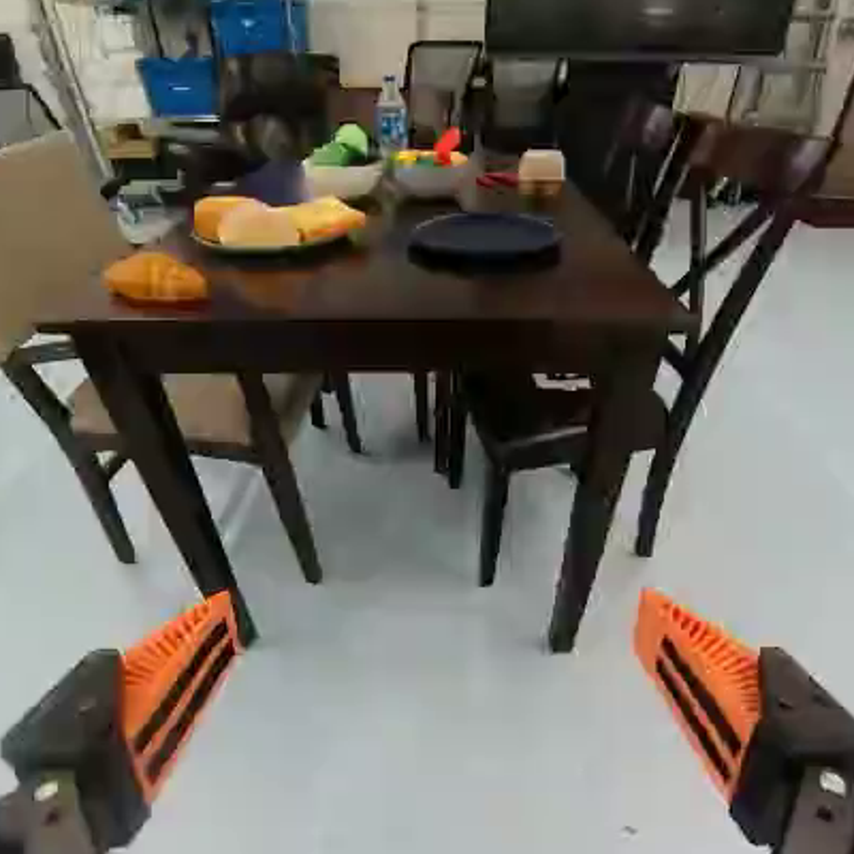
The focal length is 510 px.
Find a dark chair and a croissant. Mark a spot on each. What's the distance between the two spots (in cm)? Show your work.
Dark chair: pixel (765, 163), depth ≈ 78.1 cm
Croissant: pixel (156, 278), depth ≈ 62.2 cm
Gap across the image ≈ 89.4 cm
Depth gap = 78.1 - 62.2 = 15.9 cm
Total distance = √(gap across the image² + depth gap²) = √(89.4² + 15.9²) = 90.8 cm
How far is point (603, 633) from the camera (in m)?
1.105
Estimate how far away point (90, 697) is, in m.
0.114
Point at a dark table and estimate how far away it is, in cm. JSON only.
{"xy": [372, 291], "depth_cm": 66.6}
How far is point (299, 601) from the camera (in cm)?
117.8
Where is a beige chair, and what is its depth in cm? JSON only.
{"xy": [13, 240], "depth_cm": 85.9}
